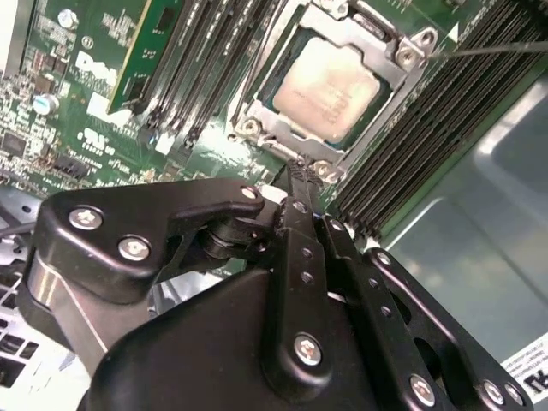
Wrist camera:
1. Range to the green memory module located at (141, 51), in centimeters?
14.1 cm
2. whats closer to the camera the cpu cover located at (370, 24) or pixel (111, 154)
The cpu cover located at (370, 24)
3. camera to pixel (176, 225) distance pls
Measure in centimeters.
8.7 cm
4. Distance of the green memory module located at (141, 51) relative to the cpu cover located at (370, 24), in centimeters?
10.2 cm
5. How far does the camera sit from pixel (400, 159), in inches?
7.6 in
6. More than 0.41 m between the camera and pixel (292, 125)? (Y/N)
N
